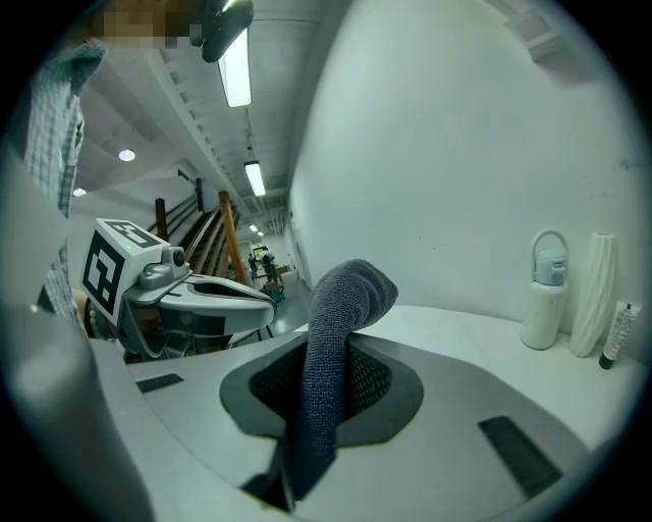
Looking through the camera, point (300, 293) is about 3.497 m away.
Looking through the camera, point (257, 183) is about 2.231 m away.
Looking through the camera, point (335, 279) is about 0.107 m away.
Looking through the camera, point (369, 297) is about 0.107 m away.
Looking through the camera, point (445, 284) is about 0.409 m away.
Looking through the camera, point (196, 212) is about 3.320 m away.
